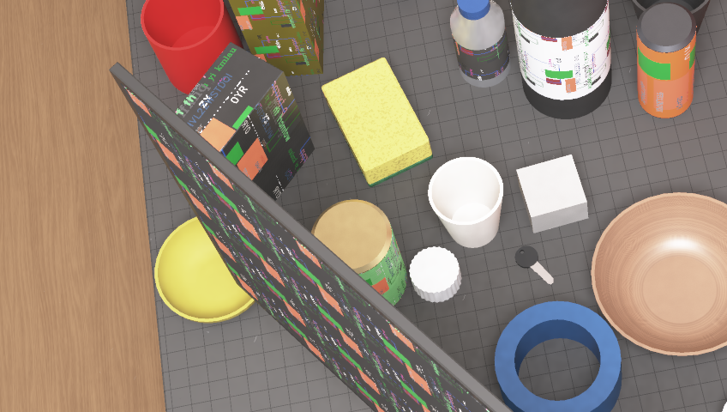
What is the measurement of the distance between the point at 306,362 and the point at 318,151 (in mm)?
222

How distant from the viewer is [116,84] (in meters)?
2.765

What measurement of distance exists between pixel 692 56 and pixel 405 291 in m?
0.344

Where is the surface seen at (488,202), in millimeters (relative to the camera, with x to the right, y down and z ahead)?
(119, -3, 1564)

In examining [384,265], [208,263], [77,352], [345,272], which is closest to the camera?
[345,272]

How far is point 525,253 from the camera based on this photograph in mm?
1546

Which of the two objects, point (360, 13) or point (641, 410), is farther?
point (360, 13)

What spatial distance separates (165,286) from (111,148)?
1180 millimetres

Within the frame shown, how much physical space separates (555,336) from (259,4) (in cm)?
41.6

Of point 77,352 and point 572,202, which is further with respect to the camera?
point 77,352

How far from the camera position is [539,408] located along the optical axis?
4.703 ft

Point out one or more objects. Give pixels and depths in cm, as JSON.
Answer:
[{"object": "box", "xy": [250, 118], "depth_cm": 148.5}, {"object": "cup", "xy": [467, 200], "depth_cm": 157.2}]

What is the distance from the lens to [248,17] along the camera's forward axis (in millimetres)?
1570

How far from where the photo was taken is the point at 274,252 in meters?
1.131

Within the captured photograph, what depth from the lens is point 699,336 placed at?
58.16 inches

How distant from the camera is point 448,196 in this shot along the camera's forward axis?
5.088 ft

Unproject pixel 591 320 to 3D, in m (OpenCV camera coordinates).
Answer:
(0.203, 0.102, 1.460)

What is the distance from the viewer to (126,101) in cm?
274.8
